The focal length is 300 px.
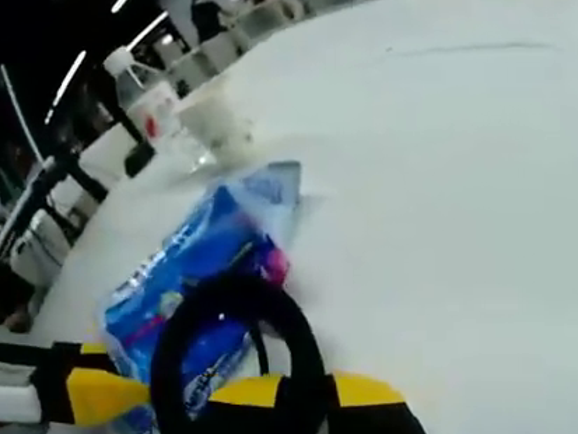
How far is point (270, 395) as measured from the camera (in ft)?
0.274

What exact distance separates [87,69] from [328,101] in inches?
200.96

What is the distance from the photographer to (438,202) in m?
0.153

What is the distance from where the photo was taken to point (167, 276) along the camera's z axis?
18.0 cm

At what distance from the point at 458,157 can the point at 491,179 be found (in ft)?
0.099

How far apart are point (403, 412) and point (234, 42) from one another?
3.404 meters

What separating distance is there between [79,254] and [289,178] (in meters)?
0.431

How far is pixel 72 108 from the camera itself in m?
3.602

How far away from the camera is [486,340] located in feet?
0.310

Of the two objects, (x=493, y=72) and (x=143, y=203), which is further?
(x=143, y=203)

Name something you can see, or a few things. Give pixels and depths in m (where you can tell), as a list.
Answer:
- packet (181,265): 0.180 m
- black cable (245,319)

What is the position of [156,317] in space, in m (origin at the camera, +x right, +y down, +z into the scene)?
(-0.084, 0.062, 0.167)

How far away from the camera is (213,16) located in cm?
258.2

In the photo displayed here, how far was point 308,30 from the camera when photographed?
2.291ft

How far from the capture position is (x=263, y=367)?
0.436ft

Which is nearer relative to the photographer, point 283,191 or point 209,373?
point 209,373

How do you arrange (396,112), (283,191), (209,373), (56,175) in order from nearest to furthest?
1. (209,373)
2. (283,191)
3. (396,112)
4. (56,175)

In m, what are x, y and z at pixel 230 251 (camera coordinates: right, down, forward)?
(-0.034, 0.020, 0.169)
